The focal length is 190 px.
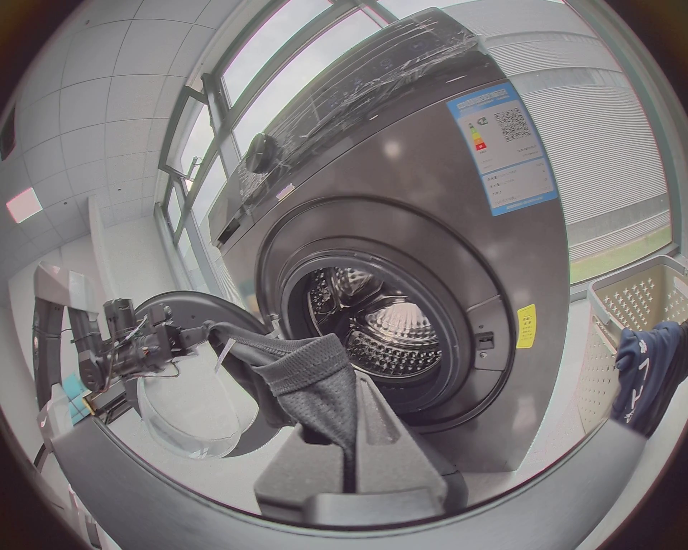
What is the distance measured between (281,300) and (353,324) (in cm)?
37.9

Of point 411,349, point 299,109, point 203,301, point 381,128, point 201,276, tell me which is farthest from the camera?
point 201,276

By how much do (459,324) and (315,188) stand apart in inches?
9.23

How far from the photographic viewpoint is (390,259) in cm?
20.8

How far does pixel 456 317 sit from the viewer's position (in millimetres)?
190

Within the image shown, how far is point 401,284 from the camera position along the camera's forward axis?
0.675 feet

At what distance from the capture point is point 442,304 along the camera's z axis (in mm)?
194

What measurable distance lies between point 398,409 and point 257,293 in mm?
367

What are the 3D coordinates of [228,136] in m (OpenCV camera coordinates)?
(-1.049, -1.236, 1.259)

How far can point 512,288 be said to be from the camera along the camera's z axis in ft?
0.466

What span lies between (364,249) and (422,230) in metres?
0.073

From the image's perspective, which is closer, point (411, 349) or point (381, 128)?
point (381, 128)

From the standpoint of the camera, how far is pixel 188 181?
1912 millimetres

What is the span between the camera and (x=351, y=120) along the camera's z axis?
157 mm

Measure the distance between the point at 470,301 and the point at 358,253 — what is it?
0.137 metres

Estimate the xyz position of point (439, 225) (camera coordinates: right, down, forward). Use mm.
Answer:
(90, -47, 163)

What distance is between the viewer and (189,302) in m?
0.308

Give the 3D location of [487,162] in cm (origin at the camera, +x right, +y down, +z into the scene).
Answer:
(12.0, -9.5, 11.9)

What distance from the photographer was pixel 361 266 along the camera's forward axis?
0.739 feet

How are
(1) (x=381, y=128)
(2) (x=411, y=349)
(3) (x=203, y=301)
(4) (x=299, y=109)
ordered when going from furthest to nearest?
(2) (x=411, y=349) > (3) (x=203, y=301) > (4) (x=299, y=109) > (1) (x=381, y=128)

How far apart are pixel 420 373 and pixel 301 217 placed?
0.350 m

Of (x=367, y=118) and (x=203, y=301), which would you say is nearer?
(x=367, y=118)

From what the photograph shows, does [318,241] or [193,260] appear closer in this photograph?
[318,241]
